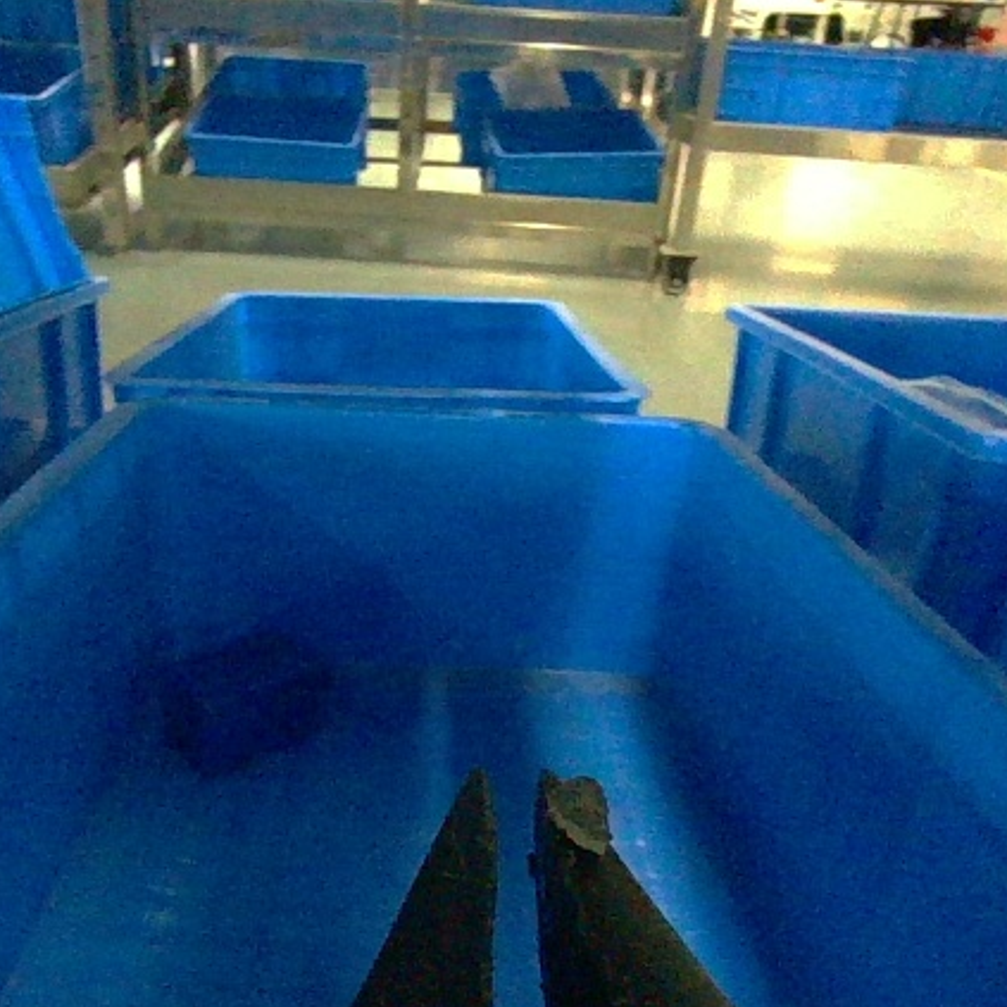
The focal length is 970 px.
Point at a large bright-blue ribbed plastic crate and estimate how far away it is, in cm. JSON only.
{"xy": [382, 353], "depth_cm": 93.9}
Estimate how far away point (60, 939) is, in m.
0.362
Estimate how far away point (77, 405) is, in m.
0.868
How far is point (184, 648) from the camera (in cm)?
55.7
